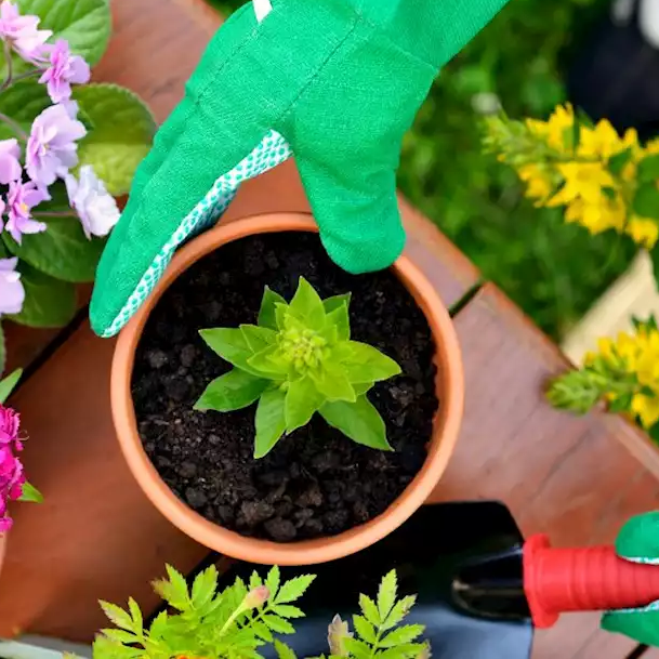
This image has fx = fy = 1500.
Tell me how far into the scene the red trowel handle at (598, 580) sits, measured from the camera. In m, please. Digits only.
0.644

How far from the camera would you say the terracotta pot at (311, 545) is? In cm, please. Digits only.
62.3

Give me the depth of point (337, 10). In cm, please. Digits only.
53.5

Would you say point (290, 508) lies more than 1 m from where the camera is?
no

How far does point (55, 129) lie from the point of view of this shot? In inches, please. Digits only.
24.2

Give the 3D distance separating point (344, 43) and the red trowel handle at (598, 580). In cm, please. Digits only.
26.1

